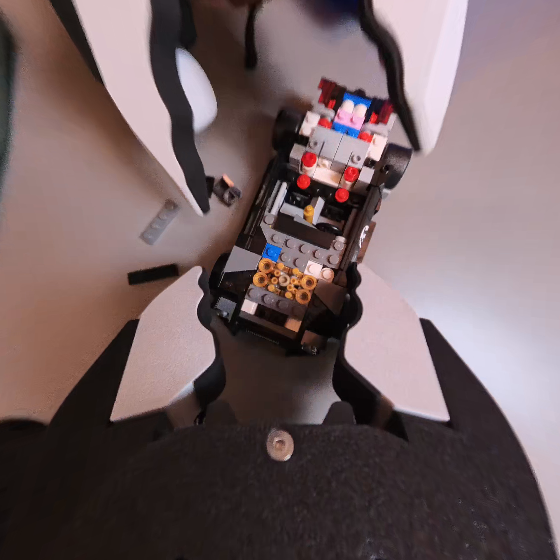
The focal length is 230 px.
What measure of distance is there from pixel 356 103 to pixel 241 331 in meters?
0.149

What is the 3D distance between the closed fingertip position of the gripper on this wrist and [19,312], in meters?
0.176

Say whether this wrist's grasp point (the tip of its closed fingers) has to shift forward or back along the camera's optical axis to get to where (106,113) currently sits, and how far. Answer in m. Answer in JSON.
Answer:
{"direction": "forward", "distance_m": 0.021}

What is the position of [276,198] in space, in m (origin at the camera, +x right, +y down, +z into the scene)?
(-0.002, -0.046, 0.132)

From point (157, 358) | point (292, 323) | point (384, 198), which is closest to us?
point (157, 358)

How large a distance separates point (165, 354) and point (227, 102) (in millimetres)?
171

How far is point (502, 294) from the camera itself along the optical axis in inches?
5.67

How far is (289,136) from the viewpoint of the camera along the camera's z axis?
0.436 feet

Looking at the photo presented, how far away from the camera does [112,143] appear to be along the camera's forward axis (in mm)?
164

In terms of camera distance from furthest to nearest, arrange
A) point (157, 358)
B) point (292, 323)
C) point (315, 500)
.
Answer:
point (292, 323), point (157, 358), point (315, 500)

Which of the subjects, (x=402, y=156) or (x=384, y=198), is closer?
(x=402, y=156)

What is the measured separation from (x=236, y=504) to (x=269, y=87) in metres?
0.210

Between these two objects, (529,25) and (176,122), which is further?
(529,25)

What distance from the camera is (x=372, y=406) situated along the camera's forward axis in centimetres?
6.5

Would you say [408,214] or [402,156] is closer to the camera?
[402,156]

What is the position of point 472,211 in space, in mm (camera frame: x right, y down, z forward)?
(122, -44, 149)

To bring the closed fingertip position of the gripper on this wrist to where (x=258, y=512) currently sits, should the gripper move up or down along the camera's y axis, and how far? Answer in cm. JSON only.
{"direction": "down", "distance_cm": 4.9}

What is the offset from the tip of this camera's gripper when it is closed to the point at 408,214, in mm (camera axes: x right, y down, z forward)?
(83, -34, 6)

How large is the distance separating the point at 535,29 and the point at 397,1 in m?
0.196

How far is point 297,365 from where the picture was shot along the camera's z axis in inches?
5.74

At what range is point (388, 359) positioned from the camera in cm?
7.2

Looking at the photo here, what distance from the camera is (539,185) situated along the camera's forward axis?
14.8 centimetres

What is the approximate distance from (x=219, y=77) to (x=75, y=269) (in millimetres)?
164

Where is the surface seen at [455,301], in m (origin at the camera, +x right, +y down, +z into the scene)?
(0.108, 0.013, 0.145)

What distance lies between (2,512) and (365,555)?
20.3cm

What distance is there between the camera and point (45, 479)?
4.8 centimetres

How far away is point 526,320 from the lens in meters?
0.142
